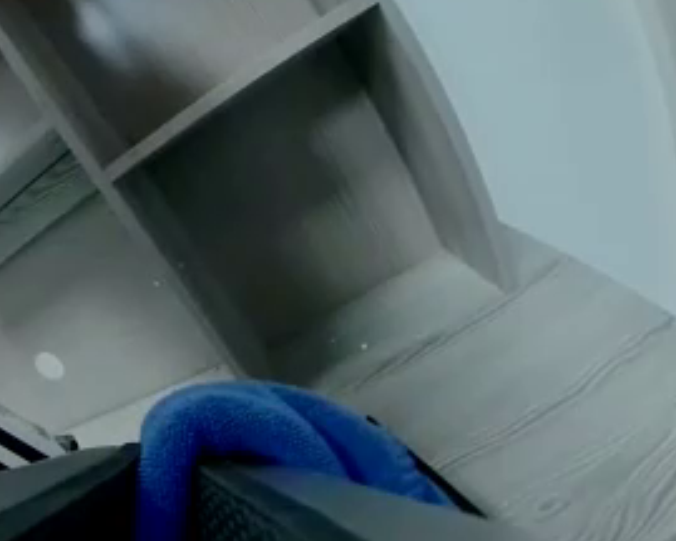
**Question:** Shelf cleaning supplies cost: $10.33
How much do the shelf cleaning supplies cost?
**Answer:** The shelf cleaning supplies cost $10.33.

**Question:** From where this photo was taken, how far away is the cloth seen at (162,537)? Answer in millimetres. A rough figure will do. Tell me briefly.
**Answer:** About 87 mm from the camera.

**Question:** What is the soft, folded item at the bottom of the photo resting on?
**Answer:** It is draped over the dark gripper.

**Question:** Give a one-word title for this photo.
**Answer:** Shelving

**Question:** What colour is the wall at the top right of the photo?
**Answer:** Pale bluish grey

